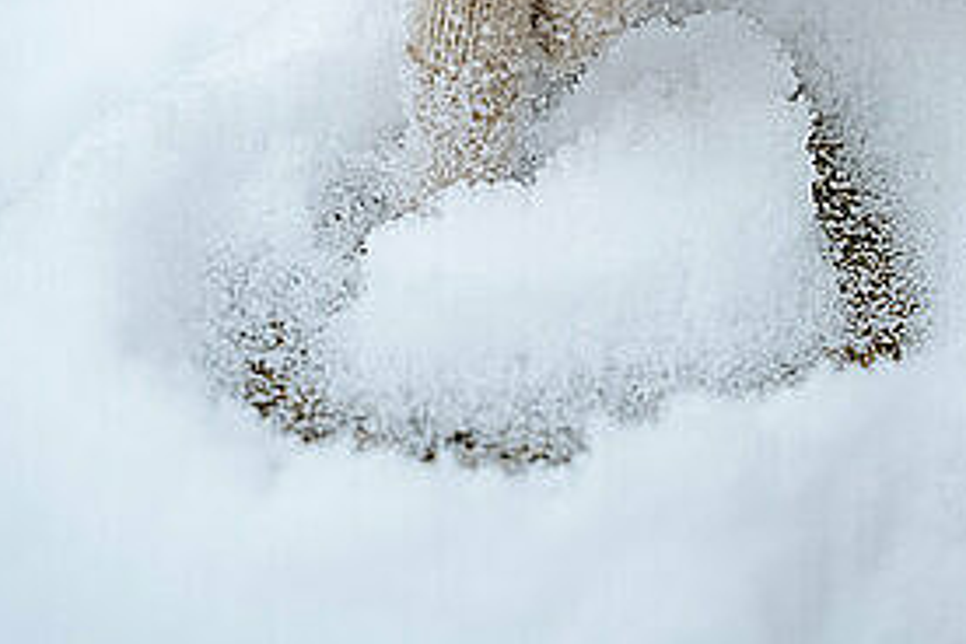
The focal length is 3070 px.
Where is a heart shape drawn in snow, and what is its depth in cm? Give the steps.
Pixel: (589, 264)
Endpoints: (246, 383), (855, 173)
Apparent size = √((855 - 246)² + (383 - 173)²) = 644 px
Physical size ≈ 14.8 cm
Distance = focal length · physical size / apparent size = 3070 · 14.8 / 644 = 70.6 cm
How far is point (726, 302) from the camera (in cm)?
70.4
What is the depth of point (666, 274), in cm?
70.4
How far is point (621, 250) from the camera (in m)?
0.70
